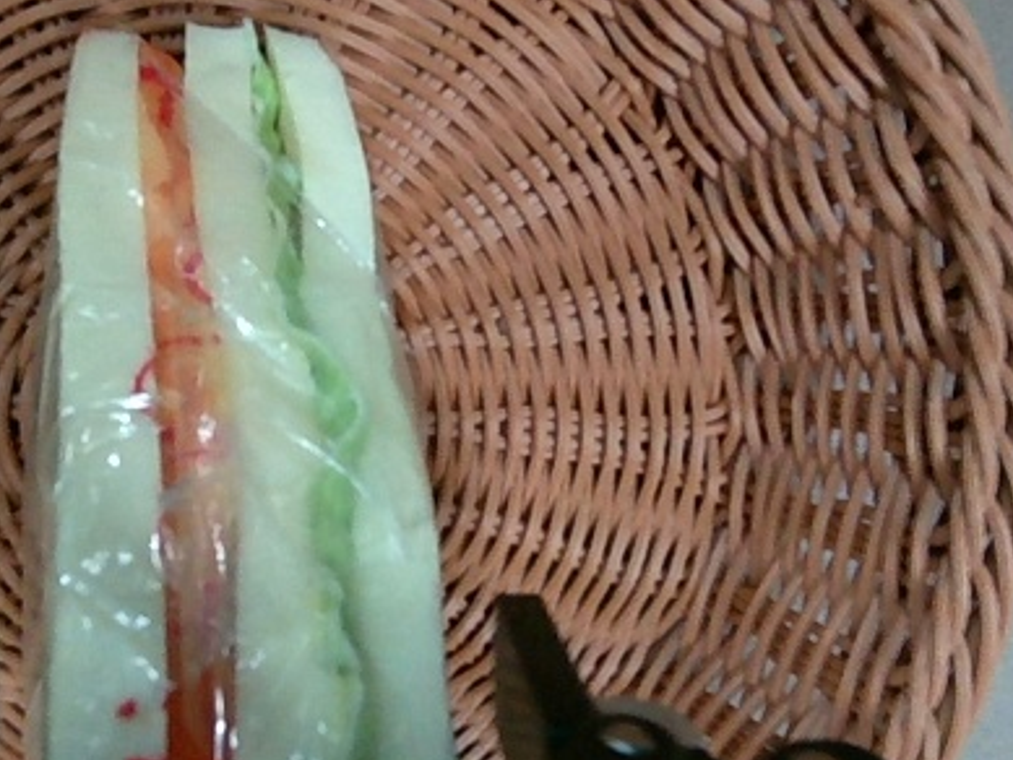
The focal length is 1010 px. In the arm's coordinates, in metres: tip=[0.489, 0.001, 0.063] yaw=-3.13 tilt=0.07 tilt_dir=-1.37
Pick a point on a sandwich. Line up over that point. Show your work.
Sandwich: at (235, 511)
Where the gripper would land: (301, 612)
Offset right in the image ≈ -0.004 m
Offset up in the image ≈ 0.029 m
Image right, in the arm's axes = (cos(yaw), sin(yaw)) = (cos(-3.13), sin(-3.13)) = (-1.000, -0.012)
Image up, in the arm's axes = (-sin(yaw), cos(yaw)) = (0.012, -1.000)
Move = offset right · image right + offset up · image up = -0.004 · (-1.000, -0.012) + 0.029 · (0.012, -1.000) = (0.004, -0.029) m
Target = tip + move = (0.489, 0.001) + (0.004, -0.029) = (0.493, -0.028) m
Length of the move = √(0.004² + (-0.029)²) = 0.029 m
Lined up before the move (within 0.02 m)? 0.029 ≥ 0.02, so no
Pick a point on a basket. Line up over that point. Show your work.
Basket: at (709, 225)
Where the gripper would land: (301, 612)
Offset right in the image ≈ 0.080 m
Offset up in the image ≈ 0.060 m
Image right, in the arm's axes = (cos(yaw), sin(yaw)) = (cos(-3.13), sin(-3.13)) = (-1.000, -0.012)
Image up, in the arm's axes = (-sin(yaw), cos(yaw)) = (0.012, -1.000)
Move = offset right · image right + offset up · image up = 0.080 · (-1.000, -0.012) + 0.060 · (0.012, -1.000) = (-0.079, -0.061) m
Target = tip + move = (0.489, 0.001) + (-0.079, -0.061) = (0.410, -0.060) m
Length of the move = √((-0.079)² + (-0.061)²) = 0.100 m
Lined up before the move (within 0.02 m)? 0.100 ≥ 0.02, so no
